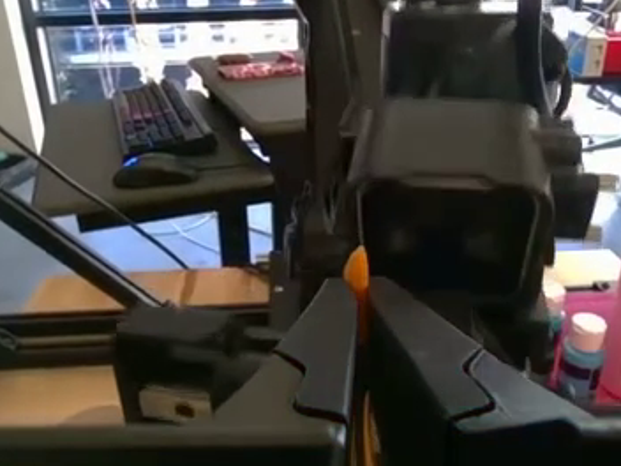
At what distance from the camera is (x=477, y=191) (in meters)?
0.132

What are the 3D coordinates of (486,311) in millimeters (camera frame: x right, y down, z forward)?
(48, 21, 158)

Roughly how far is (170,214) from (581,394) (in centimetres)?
57.2

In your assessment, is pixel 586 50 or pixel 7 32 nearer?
pixel 586 50

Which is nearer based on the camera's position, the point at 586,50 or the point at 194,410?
the point at 194,410

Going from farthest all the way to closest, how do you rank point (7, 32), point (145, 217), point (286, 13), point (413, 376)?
1. point (286, 13)
2. point (7, 32)
3. point (145, 217)
4. point (413, 376)

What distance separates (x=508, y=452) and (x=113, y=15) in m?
3.597

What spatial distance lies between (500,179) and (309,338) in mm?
72

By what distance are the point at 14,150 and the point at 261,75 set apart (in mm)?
2655

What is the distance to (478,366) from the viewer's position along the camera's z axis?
0.231 ft

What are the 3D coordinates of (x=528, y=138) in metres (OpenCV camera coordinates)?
(0.053, -0.023, 0.139)

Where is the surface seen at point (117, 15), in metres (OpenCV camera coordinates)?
(-1.109, -1.251, 3.215)

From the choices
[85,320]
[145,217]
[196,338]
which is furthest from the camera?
[145,217]

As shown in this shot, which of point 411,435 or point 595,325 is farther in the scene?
point 595,325

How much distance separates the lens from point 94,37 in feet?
10.676

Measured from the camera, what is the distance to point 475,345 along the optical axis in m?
0.077

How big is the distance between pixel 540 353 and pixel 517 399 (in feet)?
0.349

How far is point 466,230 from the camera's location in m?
0.141

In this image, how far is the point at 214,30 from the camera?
10.844 ft

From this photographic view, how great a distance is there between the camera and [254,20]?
3310 millimetres

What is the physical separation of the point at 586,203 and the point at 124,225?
74.9 cm

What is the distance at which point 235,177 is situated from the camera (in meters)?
0.858

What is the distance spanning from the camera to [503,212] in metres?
0.135
